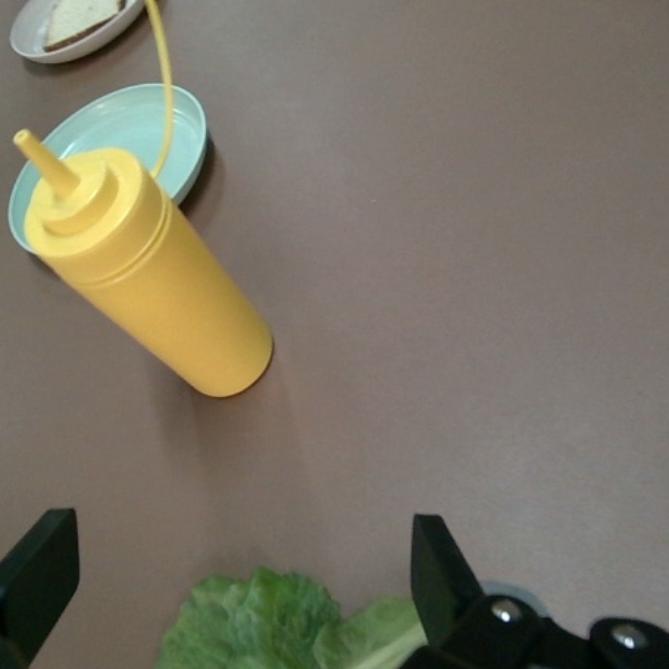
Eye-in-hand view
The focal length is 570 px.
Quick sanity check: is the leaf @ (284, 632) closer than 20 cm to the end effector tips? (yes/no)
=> Yes
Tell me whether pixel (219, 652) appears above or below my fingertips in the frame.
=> Below
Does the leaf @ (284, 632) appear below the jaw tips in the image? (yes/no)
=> Yes
